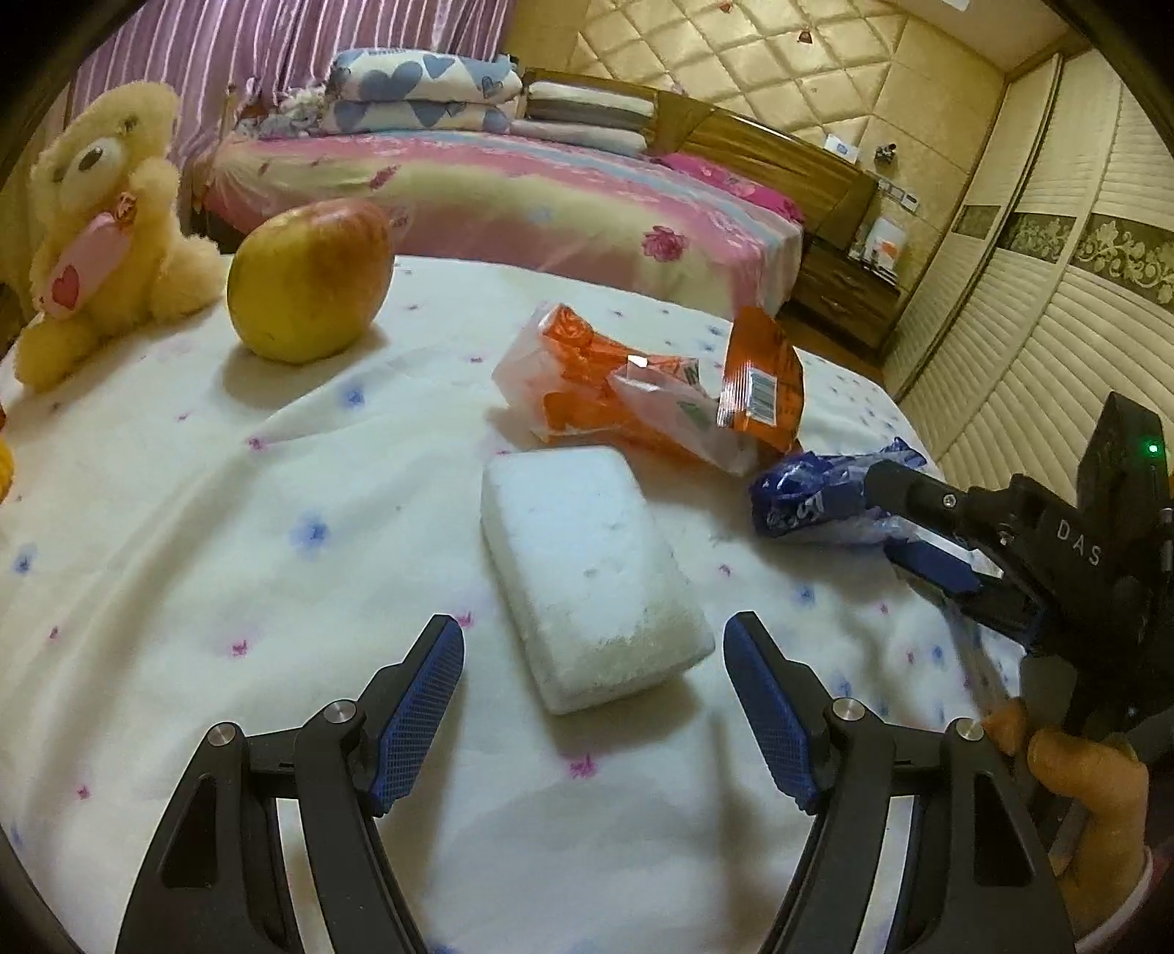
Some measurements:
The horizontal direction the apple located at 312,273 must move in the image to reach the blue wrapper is right.
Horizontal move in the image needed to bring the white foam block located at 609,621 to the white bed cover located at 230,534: left.
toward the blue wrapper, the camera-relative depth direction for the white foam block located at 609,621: farther
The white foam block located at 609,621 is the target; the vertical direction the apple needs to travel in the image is down.
